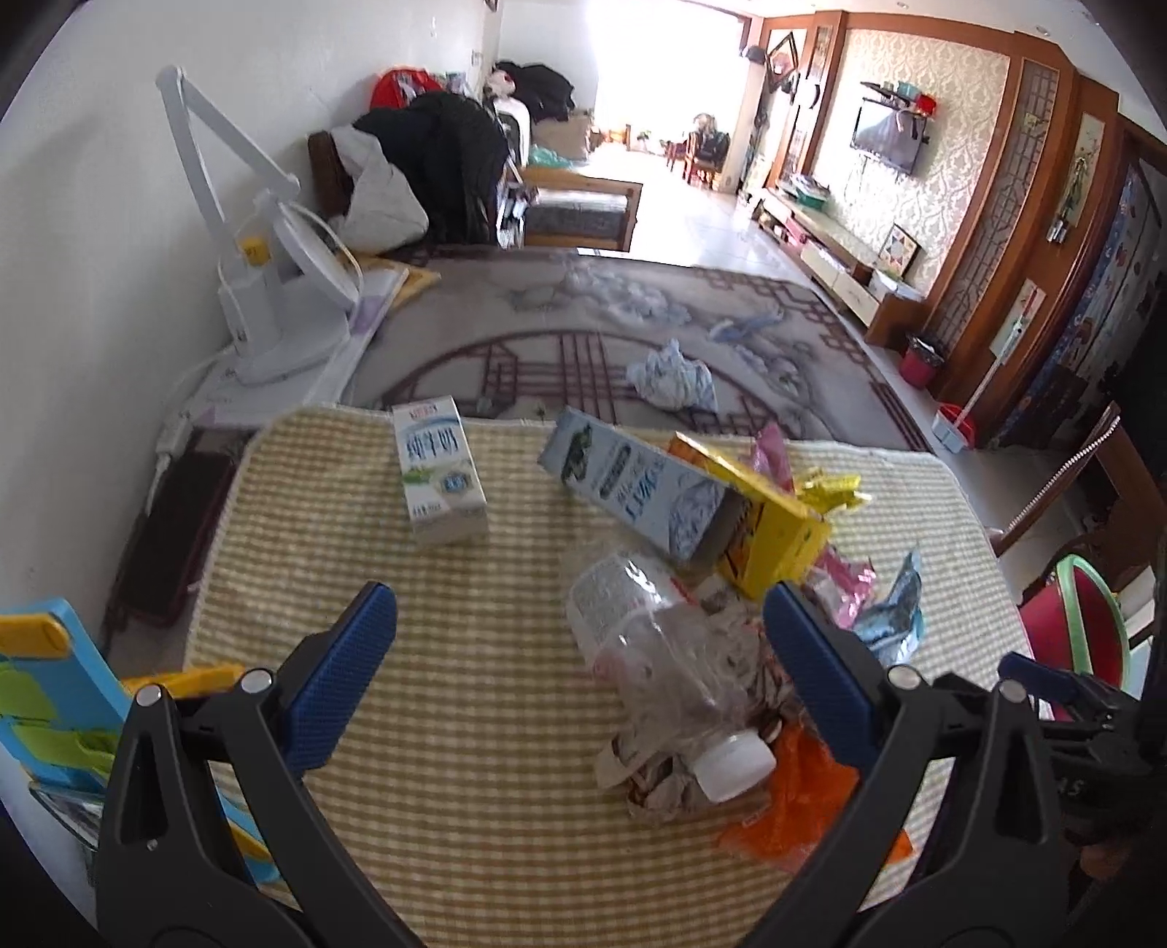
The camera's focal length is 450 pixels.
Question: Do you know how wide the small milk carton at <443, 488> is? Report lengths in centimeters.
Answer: It's about 5 centimeters across.

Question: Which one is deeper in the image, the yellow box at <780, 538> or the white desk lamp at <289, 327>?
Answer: The farther one is the white desk lamp.

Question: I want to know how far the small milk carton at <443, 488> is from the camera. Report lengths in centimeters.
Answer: About 29 centimeters from the camera.

